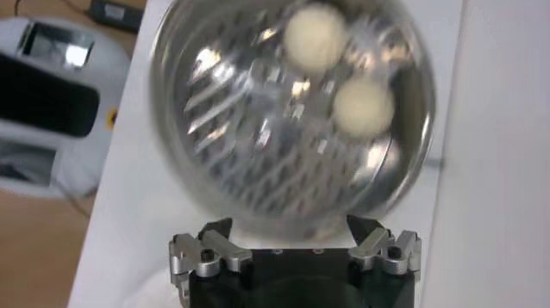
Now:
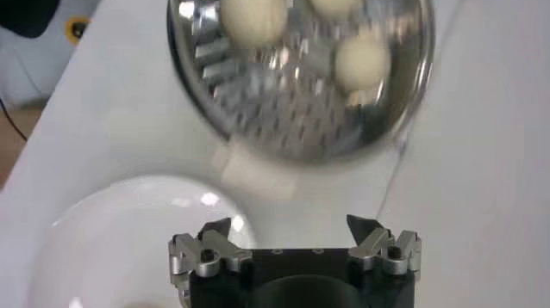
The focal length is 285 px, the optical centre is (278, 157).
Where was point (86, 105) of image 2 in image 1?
[124, 203]
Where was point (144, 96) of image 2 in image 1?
[171, 182]
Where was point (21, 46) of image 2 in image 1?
[77, 146]
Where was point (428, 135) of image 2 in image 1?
[466, 143]
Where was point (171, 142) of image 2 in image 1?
[203, 217]
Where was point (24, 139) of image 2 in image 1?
[93, 220]
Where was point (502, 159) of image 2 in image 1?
out of view
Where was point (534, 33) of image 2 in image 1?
out of view
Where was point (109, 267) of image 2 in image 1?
out of view
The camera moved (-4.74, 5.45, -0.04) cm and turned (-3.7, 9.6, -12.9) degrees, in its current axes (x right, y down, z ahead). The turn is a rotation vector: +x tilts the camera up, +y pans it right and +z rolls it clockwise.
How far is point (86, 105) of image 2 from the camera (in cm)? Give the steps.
In image 1: (124, 203)
Lens distortion: small
Corrected for the turn = (124, 203) rotated by (3.7, -9.6, 12.9) degrees = (51, 144)
Disparity in y = 144 − 105 = 39 px
Pixels from centre = 144 − 157 = -13 px
Depth = (focal length × move down − pixels from centre × move ahead) ÷ disparity = (285 × 5.45 − (-13) × (-0.04)) ÷ 39 = (1553.25 − 0.52) ÷ 39 = 1552.73 ÷ 39 = 39.8 cm
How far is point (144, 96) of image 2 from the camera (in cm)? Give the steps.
In image 1: (171, 182)
Lens distortion: small
Corrected for the turn = (171, 182) rotated by (3.7, -9.6, 12.9) degrees = (112, 133)
Disparity in y = 133 − 96 = 37 px
Pixels from centre = 133 − 157 = -24 px
Depth = (focal length × move down − pixels from centre × move ahead) ÷ disparity = (285 × 5.45 − (-24) × (-0.04)) ÷ 37 = (1553.25 − 0.96) ÷ 37 = 1552.29 ÷ 37 = 42.0 cm
